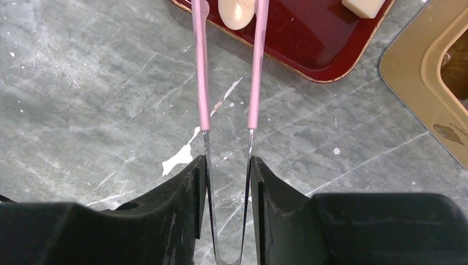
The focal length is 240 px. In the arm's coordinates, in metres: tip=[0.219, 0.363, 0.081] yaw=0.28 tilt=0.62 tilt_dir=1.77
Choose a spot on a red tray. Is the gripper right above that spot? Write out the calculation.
Red tray: pixel (319, 36)
Where the gripper would land: (228, 132)
Offset right in the picture ≈ 0.077 m
Offset up in the picture ≈ 0.083 m
Picture right, in the arm's axes = (cos(yaw), sin(yaw)) = (cos(0.28), sin(0.28)) = (0.961, 0.276)
Picture up, in the arm's axes = (-sin(yaw), cos(yaw)) = (-0.276, 0.961)
Move = offset right × picture right + offset up × picture up = 0.077 × (0.961, 0.276) + 0.083 × (-0.276, 0.961) = (0.051, 0.101) m
New position = tip + move = (0.219, 0.363) + (0.051, 0.101) = (0.270, 0.464) m
Distance to move = √(0.051² + 0.101²) = 0.113 m
Lined up (within 0.02 m)? 0.113 ≥ 0.02, so no
